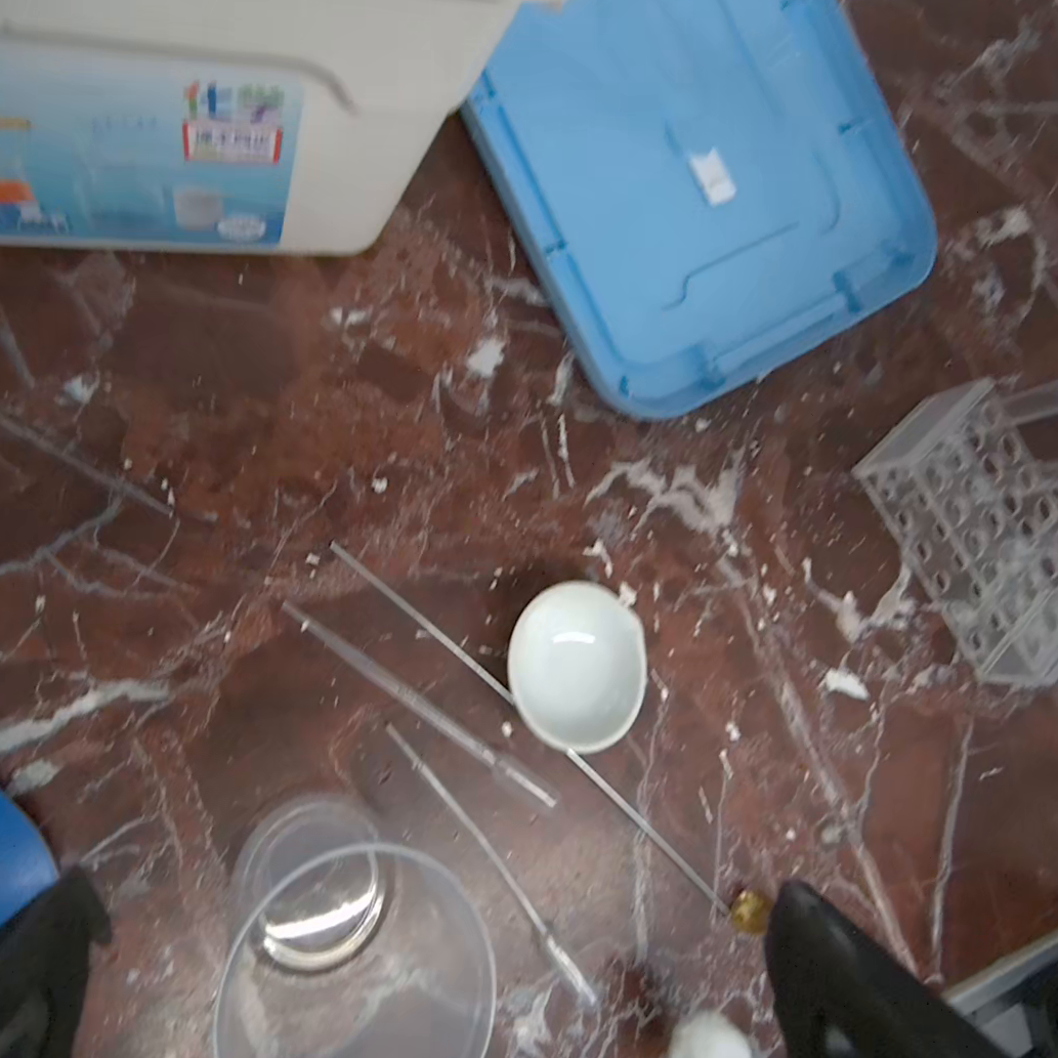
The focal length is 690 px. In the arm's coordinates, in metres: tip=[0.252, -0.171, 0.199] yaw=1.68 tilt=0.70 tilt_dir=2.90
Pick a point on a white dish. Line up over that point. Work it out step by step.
White dish: pixel (578, 659)
Going straight down, the gripper lands at: (286, 756)
Offset right in the image ≈ 0.124 m
Offset up in the image ≈ 0.036 m
Image right, in the arm's axes = (cos(yaw), sin(yaw)) = (cos(1.68), sin(1.68)) = (-0.109, 0.994)
Image up, in the arm's axes = (-sin(yaw), cos(yaw)) = (-0.994, -0.109)
Move = offset right × image right + offset up × image up = 0.124 × (-0.109, 0.994) + 0.036 × (-0.994, -0.109) = (-0.049, 0.119) m
New position = tip + move = (0.252, -0.171) + (-0.049, 0.119) = (0.203, -0.052) m
Distance to move = √((-0.049)² + 0.119²) = 0.129 m
Lined up before moving (within 0.02 m)? 0.129 ≥ 0.02, so no
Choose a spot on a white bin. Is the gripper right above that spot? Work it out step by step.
White bin: pixel (86, 83)
Going straight down, the gripper lands at: (286, 756)
Offset right in the image ≈ -0.068 m
Offset up in the image ≈ 0.174 m
Image right, in the arm's axes = (cos(yaw), sin(yaw)) = (cos(1.68), sin(1.68)) = (-0.109, 0.994)
Image up, in the arm's axes = (-sin(yaw), cos(yaw)) = (-0.994, -0.109)
Move = offset right × image right + offset up × image up = -0.068 × (-0.109, 0.994) + 0.174 × (-0.994, -0.109) = (-0.166, -0.087) m
New position = tip + move = (0.252, -0.171) + (-0.166, -0.087) = (0.086, -0.258) m
Distance to move = √((-0.166)² + (-0.087)²) = 0.187 m
Lined up (within 0.02 m)? 0.187 ≥ 0.02, so no
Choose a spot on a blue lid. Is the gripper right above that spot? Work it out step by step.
Blue lid: pixel (687, 138)
Going straight down, the gripper lands at: (286, 756)
Offset right in the image ≈ 0.199 m
Offset up in the image ≈ 0.289 m
Image right, in the arm's axes = (cos(yaw), sin(yaw)) = (cos(1.68), sin(1.68)) = (-0.109, 0.994)
Image up, in the arm's axes = (-sin(yaw), cos(yaw)) = (-0.994, -0.109)
Move = offset right × image right + offset up × image up = 0.199 × (-0.109, 0.994) + 0.289 × (-0.994, -0.109) = (-0.309, 0.166) m
New position = tip + move = (0.252, -0.171) + (-0.309, 0.166) = (-0.057, -0.005) m
Distance to move = √((-0.309)² + 0.166²) = 0.351 m
Lined up (within 0.02 m)? 0.351 ≥ 0.02, so no
